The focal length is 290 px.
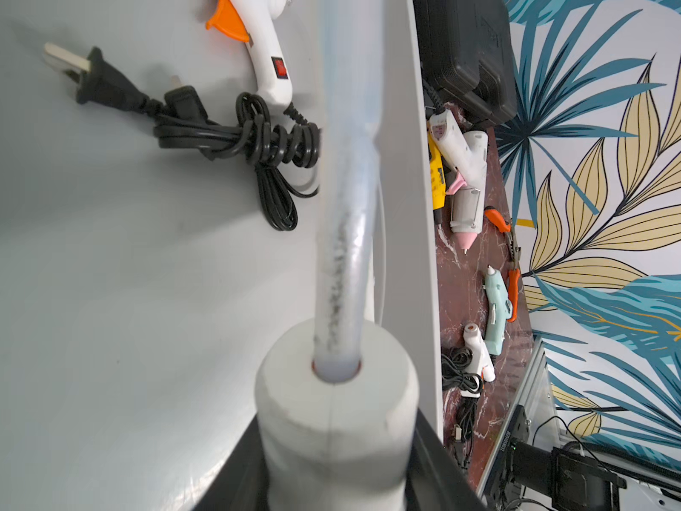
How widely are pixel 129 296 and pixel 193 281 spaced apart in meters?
0.036

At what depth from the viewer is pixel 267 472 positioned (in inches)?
2.93

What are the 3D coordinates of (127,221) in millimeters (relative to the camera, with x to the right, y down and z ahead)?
(-125, -19, 166)

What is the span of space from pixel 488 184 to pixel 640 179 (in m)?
0.254

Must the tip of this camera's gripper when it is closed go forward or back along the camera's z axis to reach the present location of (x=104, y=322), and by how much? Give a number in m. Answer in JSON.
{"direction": "forward", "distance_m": 0.062}

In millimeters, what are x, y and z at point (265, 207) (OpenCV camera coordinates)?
(-59, -35, 222)

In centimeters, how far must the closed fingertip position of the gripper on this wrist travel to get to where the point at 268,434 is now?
3.8

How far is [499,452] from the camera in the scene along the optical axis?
1.680 feet

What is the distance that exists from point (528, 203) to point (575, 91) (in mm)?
212

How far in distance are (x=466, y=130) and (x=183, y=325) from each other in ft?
1.703

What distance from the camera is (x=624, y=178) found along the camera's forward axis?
53.6cm

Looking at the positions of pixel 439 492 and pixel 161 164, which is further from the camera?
pixel 161 164

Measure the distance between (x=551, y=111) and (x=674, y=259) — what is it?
1.100 ft

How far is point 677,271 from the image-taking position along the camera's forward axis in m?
0.530

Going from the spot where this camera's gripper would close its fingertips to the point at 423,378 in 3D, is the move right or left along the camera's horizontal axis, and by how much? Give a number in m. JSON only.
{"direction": "right", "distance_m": 0.067}

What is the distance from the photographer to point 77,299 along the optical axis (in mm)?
150

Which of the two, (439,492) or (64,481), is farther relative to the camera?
(64,481)

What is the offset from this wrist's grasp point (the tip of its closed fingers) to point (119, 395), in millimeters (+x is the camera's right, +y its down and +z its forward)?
(-124, 24, 65)

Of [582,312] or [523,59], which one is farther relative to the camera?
[582,312]

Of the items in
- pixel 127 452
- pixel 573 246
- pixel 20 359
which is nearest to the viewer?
pixel 20 359

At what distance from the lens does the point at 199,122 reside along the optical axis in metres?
0.174

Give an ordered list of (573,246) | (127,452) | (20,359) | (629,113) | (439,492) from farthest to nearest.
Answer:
(573,246) > (629,113) > (127,452) > (20,359) > (439,492)

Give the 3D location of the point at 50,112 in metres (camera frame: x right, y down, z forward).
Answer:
(-0.150, -0.069, 0.146)

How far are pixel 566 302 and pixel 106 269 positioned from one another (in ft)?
2.755

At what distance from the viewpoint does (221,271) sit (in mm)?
201

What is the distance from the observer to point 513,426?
0.554 metres

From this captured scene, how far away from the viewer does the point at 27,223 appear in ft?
0.456
